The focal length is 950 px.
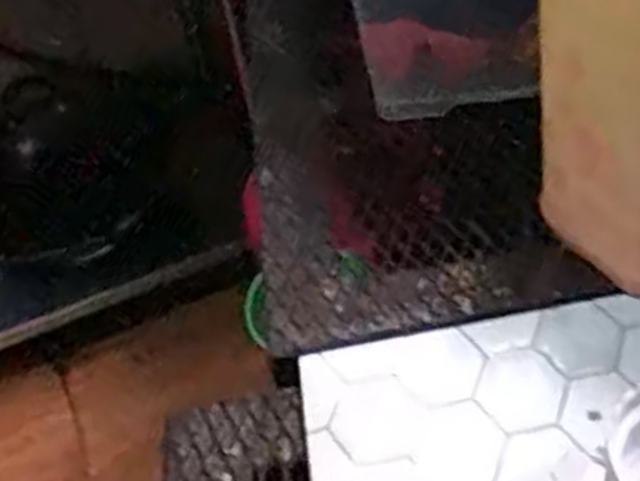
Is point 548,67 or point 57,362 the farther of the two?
point 57,362

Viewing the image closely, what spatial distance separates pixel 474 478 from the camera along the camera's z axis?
2.035ft

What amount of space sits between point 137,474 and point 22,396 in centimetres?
22.9

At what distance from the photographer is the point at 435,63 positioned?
814mm

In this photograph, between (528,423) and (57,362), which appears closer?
(528,423)

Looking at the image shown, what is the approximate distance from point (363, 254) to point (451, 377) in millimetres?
140

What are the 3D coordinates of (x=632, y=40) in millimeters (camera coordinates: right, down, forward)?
(202, -129, 589)

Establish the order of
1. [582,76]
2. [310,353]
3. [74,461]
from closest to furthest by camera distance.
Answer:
[582,76] < [310,353] < [74,461]

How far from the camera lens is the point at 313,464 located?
653 mm

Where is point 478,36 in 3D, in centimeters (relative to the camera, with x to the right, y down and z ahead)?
(13.2, -17.0, 77.2)

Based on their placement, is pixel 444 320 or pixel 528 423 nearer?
pixel 528 423

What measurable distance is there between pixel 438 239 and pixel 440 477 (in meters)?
0.198

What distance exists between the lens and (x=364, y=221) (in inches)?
31.00

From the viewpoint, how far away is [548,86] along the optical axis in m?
0.633

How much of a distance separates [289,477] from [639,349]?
0.253m

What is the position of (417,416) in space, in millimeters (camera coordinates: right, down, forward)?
(68, 119, 660)

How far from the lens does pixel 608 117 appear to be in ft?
2.023

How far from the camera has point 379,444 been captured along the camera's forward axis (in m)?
0.648

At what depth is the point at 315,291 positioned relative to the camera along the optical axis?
0.732 meters

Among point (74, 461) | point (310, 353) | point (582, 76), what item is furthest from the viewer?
point (74, 461)

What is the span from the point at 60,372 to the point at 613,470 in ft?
4.500

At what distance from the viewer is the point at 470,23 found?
76.6 centimetres

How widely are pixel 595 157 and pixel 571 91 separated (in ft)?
0.157
